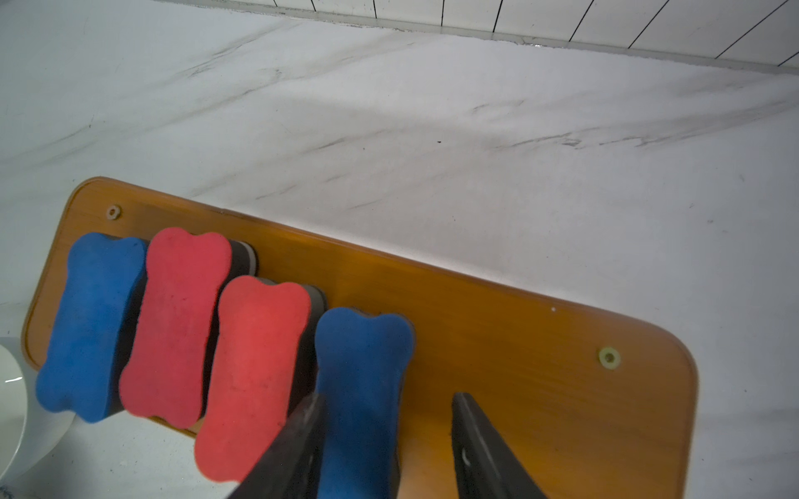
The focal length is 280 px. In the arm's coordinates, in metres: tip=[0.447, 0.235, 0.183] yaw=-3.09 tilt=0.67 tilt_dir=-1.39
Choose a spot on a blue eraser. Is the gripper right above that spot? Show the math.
Blue eraser: at (362, 358)
Spot straight below the gripper: (390, 409)
Offset right in the picture ≈ -0.010 m
Offset up in the picture ≈ 0.016 m
Picture right, in the arm's axes = (cos(yaw), sin(yaw)) = (cos(-3.09), sin(-3.09)) = (-0.999, -0.052)
Picture up, in the arm's axes = (-sin(yaw), cos(yaw)) = (0.052, -0.999)
Move = offset right × picture right + offset up × picture up = -0.010 × (-0.999, -0.052) + 0.016 × (0.052, -0.999) = (0.011, -0.015) m
New position = tip + move = (0.447, 0.235) + (0.011, -0.015) = (0.458, 0.220) m
Length of the move = √(0.011² + (-0.015)²) = 0.019 m
Lined up (within 0.02 m)? 0.019 < 0.02, so yes
